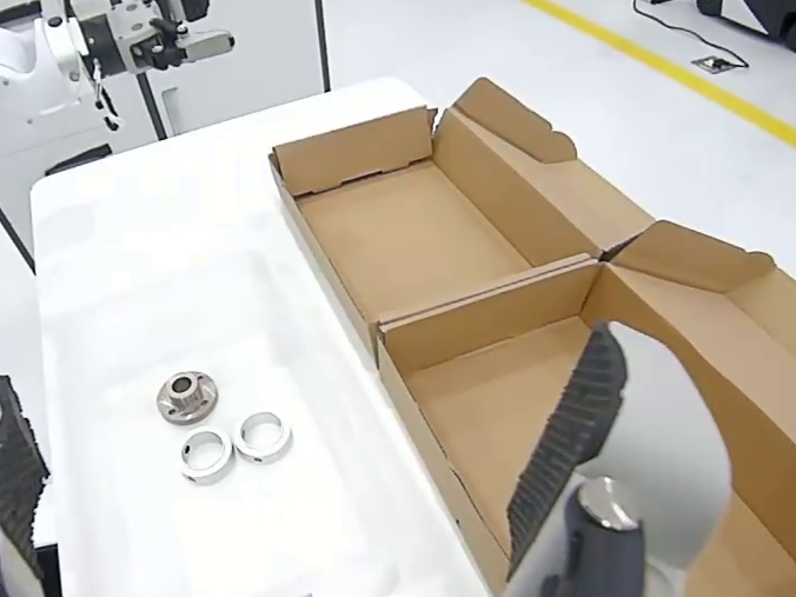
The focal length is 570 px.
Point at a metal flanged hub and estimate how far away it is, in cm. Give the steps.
Location: (186, 397)
Opposite edges: (159, 411), (214, 384)
Size in the image = √((214 - 159)² + (411 - 384)²) = 61 px
Actual size ≈ 5.4 cm
Distance from the camera = focal length × actual size / size in the image = 570 × 5.4 / 61 = 50.5 cm
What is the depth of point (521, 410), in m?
0.48
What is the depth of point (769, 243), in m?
1.48
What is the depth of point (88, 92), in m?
0.58
